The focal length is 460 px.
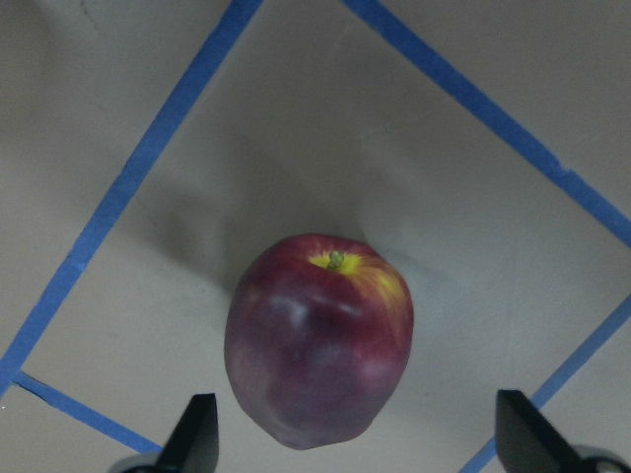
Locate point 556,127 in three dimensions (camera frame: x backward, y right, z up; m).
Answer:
(-0.206, 0.108, 0.050)

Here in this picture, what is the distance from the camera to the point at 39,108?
0.191 m

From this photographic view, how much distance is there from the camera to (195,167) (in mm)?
201

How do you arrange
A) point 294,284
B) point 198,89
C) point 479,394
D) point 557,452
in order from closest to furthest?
1. point 557,452
2. point 294,284
3. point 198,89
4. point 479,394

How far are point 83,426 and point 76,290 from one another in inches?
2.98

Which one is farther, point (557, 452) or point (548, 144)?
point (548, 144)

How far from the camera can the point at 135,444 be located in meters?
0.240

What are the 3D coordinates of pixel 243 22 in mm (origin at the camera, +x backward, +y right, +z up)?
(-186, -31, 88)

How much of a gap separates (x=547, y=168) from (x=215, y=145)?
15.1cm

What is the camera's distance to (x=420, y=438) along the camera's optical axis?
249 mm

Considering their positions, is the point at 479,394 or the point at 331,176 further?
the point at 479,394

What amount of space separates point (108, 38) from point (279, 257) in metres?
0.113

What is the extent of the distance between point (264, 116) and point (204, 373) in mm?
130

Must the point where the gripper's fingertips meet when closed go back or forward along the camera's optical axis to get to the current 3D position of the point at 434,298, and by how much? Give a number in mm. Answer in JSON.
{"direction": "forward", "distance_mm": 66}

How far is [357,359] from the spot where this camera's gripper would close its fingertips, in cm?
1.6

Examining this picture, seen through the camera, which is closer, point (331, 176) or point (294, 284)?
point (294, 284)

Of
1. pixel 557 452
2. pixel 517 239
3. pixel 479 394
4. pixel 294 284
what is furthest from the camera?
pixel 479 394

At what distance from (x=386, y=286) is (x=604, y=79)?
0.455ft

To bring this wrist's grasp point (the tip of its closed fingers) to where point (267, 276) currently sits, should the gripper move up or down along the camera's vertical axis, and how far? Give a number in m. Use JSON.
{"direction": "up", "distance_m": 0.043}

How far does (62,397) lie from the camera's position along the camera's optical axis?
22.9 centimetres

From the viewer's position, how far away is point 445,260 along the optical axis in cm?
22.1

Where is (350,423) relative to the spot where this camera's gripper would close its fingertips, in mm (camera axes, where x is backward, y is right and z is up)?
(-6, -1, -10)

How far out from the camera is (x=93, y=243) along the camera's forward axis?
208 mm

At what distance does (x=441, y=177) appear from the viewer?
0.209m

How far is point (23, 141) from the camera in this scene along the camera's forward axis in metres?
0.194

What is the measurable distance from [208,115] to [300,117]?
3.9cm

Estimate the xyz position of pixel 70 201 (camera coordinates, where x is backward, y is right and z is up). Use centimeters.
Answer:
(-20.3, -11.0, 1.6)
